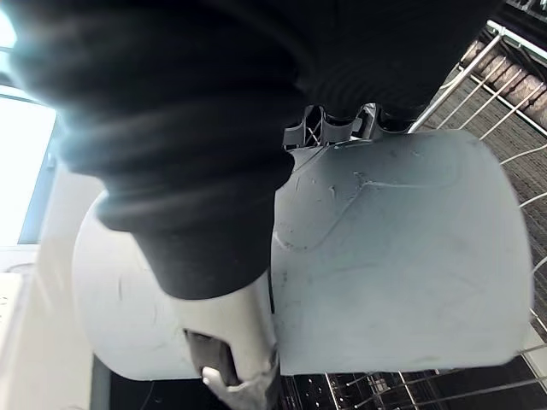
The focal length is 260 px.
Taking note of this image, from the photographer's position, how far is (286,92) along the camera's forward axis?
0.062 meters

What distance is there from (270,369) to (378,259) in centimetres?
5.5

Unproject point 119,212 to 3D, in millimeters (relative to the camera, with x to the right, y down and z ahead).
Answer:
(-37, -1, 64)

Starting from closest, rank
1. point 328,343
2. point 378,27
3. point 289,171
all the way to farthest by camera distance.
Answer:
point 378,27 < point 289,171 < point 328,343

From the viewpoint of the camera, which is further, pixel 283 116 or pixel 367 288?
pixel 367 288

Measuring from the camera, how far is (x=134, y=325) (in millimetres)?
103

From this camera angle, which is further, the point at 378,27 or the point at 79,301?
the point at 79,301

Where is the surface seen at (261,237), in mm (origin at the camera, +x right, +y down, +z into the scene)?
(-2, 6, 73)

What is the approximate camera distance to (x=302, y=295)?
92mm

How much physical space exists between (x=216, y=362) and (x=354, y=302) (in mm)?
53

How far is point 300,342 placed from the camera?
0.095m

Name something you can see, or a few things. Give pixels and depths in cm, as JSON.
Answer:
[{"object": "cup", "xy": [402, 256], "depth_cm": 8.8}]

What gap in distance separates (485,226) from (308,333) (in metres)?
0.071

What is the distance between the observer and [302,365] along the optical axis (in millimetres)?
96

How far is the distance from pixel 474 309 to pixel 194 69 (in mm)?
106

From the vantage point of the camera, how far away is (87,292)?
10.0 centimetres

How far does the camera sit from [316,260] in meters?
0.093

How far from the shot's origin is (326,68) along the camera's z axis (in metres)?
0.067
